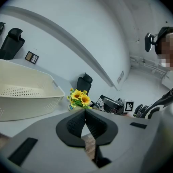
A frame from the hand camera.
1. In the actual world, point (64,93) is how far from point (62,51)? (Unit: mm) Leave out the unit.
872
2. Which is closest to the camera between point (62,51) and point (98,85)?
point (62,51)
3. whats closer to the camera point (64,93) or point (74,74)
point (64,93)
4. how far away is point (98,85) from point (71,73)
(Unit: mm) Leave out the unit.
958
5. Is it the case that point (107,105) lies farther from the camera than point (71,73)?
No.
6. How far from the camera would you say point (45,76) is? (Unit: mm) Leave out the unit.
297
